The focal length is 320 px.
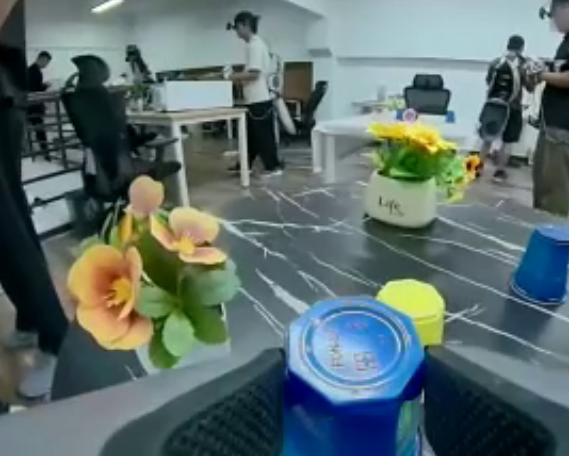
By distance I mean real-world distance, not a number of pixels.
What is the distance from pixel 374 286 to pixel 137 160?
2129 mm

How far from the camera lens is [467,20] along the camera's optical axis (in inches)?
144.81

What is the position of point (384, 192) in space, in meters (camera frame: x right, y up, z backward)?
(0.166, 0.058, -0.515)

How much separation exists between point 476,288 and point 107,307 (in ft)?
1.206

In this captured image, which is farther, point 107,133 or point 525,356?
point 107,133

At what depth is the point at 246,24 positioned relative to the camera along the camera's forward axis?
292.4 centimetres

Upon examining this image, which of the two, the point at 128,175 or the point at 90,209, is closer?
the point at 128,175

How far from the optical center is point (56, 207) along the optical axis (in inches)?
98.75

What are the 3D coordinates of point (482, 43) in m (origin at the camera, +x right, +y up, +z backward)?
(2.862, 2.754, -3.708)

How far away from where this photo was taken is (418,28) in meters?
4.132

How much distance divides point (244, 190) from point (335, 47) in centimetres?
349.4

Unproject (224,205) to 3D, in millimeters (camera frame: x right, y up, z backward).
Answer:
(-116, 42, -629)

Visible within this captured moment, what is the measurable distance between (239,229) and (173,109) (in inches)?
101.65

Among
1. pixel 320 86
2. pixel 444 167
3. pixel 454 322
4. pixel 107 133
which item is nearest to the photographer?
pixel 454 322

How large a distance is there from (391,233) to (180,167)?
7.105 ft

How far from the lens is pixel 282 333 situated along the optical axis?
0.307 meters

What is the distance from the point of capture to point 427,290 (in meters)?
0.221

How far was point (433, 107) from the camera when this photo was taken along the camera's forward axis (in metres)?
3.215

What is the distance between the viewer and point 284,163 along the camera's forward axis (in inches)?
166.72

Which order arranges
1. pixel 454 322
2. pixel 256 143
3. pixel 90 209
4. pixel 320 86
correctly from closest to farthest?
pixel 454 322 < pixel 90 209 < pixel 256 143 < pixel 320 86

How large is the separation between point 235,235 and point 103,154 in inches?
69.51

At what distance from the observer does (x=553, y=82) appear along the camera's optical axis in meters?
1.346

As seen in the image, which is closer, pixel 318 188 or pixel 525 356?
pixel 525 356
